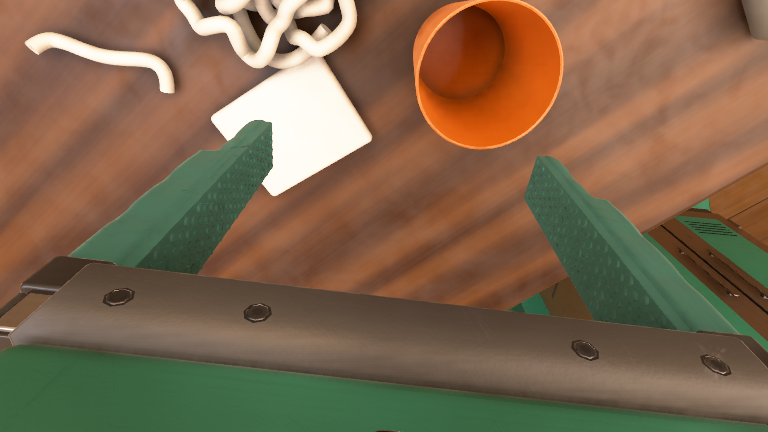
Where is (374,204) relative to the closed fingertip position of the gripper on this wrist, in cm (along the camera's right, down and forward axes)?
(-1.8, 1.7, 15.6)

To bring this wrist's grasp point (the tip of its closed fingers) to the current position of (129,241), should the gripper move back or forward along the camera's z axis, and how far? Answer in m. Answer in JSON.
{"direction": "back", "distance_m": 0.104}

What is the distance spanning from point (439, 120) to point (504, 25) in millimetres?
86

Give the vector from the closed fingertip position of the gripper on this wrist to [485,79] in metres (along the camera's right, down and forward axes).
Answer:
(0.065, -0.073, 0.096)

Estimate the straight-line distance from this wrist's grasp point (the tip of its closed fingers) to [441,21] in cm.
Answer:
7.0

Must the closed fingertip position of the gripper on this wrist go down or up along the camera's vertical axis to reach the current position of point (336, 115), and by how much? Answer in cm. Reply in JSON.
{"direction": "up", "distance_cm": 4.9}

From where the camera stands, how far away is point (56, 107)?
1.052 ft

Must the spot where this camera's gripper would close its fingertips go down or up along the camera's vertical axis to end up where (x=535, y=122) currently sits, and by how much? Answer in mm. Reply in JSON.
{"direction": "up", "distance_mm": 24}

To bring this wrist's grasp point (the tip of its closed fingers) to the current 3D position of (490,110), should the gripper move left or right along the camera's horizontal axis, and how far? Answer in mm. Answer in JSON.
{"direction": "right", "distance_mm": 61}

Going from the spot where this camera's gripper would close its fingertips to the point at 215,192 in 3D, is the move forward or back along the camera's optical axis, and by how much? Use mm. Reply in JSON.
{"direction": "back", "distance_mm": 68}

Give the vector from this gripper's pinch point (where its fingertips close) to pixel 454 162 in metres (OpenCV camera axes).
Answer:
(0.049, -0.017, 0.137)

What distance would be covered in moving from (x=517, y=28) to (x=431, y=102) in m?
0.067

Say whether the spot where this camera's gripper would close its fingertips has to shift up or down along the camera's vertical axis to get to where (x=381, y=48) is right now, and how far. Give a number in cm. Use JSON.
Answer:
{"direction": "up", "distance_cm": 9.4}

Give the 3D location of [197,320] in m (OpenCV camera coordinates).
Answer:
(-0.031, 0.018, 0.069)

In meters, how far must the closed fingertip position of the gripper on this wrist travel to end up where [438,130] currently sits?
0.036

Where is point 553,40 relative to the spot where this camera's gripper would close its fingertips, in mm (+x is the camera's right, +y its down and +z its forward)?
(76, -61, 3)

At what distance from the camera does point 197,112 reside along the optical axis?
0.323 m

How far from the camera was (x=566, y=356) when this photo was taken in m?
0.072

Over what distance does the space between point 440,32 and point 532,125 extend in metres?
0.107

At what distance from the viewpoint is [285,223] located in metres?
0.372
